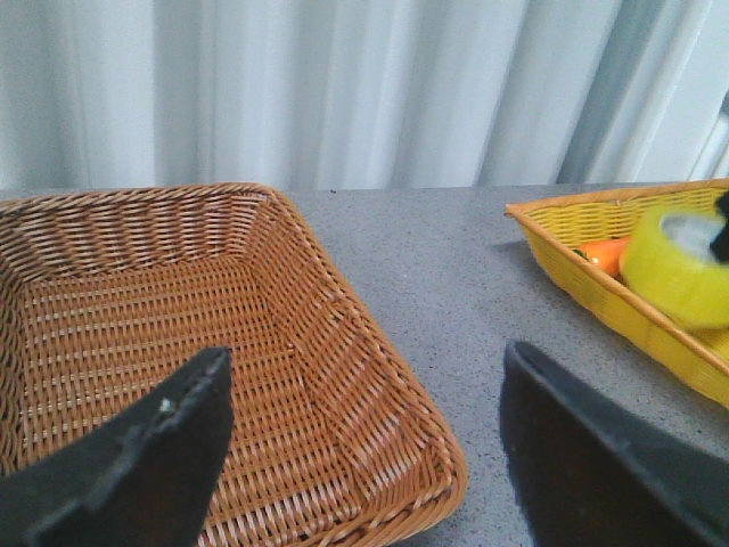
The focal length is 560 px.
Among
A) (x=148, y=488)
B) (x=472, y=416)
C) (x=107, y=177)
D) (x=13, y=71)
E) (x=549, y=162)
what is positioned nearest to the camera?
(x=148, y=488)

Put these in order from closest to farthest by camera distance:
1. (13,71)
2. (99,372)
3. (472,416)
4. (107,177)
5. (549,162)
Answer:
(99,372)
(472,416)
(13,71)
(107,177)
(549,162)

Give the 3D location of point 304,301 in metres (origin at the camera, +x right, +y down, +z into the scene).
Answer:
(-0.043, 0.036, 0.401)

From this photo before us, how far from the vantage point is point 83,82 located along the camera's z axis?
57.1 cm

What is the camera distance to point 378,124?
0.67 m

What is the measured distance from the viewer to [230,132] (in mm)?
644

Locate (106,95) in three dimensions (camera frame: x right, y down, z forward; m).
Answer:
(-0.262, -0.157, 0.574)

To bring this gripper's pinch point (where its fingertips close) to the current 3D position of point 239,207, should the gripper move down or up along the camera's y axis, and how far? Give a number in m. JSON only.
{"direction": "up", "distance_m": 0.070}

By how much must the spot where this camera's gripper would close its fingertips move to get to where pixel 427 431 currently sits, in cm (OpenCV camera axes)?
(3.3, 6.0, 17.5)

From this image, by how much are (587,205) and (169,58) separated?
1.482 ft

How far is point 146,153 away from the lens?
59.7 centimetres

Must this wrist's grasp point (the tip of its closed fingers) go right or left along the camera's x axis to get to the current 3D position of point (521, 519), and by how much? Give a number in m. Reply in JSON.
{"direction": "right", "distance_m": 0.092}

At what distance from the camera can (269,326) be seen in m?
0.42

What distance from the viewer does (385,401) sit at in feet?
1.05

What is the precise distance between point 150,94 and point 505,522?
0.49 metres

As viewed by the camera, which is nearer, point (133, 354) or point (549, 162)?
point (133, 354)

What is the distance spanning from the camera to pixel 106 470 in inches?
2.60

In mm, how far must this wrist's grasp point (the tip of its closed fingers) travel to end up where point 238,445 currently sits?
234

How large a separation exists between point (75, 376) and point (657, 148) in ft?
2.60

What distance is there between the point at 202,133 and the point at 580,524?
623mm

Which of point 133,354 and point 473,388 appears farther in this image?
point 473,388

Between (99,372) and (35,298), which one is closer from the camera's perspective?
(99,372)

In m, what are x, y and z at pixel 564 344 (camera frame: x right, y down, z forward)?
(0.169, 0.080, 0.478)

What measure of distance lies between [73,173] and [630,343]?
58.5cm

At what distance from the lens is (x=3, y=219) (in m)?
0.40

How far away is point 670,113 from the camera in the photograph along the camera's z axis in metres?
0.79

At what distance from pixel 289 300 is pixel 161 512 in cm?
34.1
